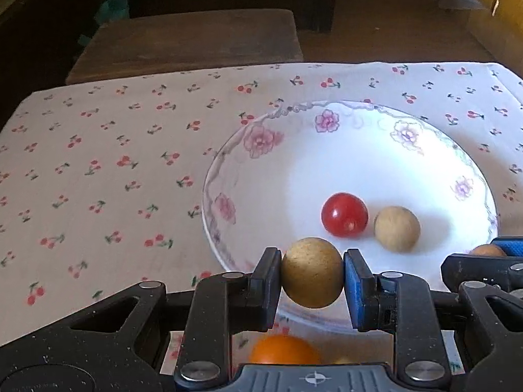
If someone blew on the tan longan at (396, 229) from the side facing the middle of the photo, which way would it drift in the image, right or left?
right
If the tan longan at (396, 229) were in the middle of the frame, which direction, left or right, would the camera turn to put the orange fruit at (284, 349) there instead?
left
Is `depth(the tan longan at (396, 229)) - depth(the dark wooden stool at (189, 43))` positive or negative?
negative
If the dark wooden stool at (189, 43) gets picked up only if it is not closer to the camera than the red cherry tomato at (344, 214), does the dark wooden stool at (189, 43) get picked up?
yes
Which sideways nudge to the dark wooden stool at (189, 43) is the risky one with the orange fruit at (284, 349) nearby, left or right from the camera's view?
right
